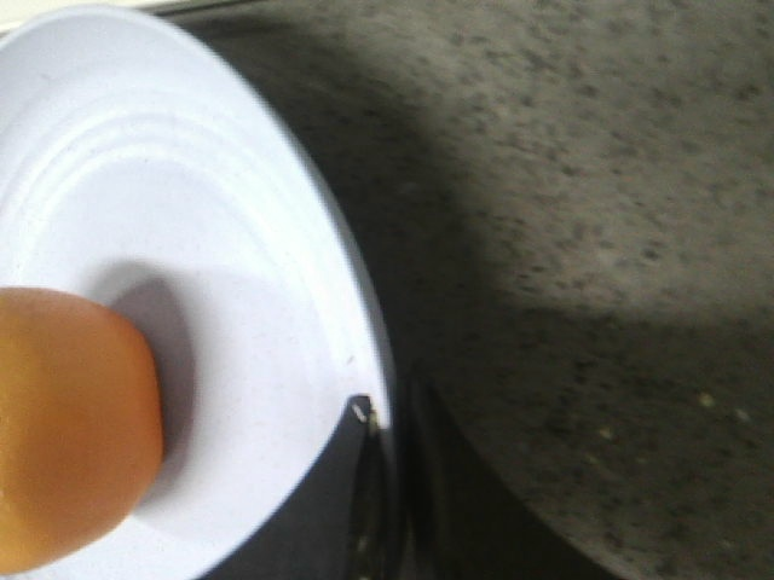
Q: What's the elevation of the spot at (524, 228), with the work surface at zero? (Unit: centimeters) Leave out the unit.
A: 0.0
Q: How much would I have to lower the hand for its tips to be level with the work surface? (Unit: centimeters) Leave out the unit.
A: 3.8
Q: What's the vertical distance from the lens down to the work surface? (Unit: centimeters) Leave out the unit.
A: 14.4
